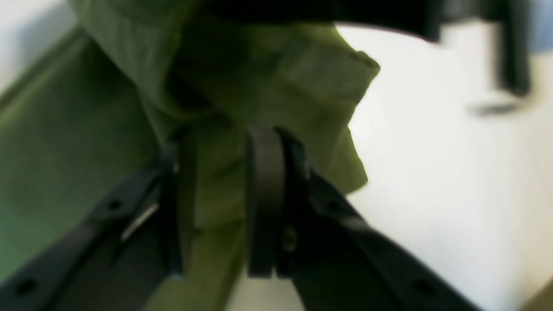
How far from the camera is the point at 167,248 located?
3.55 inches

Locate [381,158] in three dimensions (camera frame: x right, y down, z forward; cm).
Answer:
(7.2, 0.3, 26.1)

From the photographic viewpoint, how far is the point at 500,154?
30.0 centimetres

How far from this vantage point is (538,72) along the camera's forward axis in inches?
13.34

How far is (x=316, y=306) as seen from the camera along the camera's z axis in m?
0.086

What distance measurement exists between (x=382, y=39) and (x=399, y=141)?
0.081m

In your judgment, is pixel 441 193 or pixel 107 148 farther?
pixel 441 193

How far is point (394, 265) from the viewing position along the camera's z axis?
6.6cm

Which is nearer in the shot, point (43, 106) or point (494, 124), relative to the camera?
point (43, 106)

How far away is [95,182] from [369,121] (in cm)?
18.9

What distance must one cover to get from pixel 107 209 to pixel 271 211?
0.039m

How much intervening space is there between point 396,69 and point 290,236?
231mm

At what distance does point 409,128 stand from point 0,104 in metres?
0.269

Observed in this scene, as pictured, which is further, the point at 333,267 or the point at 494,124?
the point at 494,124

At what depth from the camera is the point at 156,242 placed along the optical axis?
8.6cm

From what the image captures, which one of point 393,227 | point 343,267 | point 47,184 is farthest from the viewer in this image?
point 393,227

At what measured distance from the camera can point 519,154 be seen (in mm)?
307

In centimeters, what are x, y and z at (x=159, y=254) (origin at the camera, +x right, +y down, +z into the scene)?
(-3.1, 2.6, 8.9)

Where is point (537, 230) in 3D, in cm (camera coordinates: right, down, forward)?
(19.9, 5.8, 29.7)

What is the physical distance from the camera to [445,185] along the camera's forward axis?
0.274m

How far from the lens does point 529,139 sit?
315 mm

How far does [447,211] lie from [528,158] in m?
0.096

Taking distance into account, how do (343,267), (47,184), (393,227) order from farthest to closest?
(393,227) > (47,184) > (343,267)
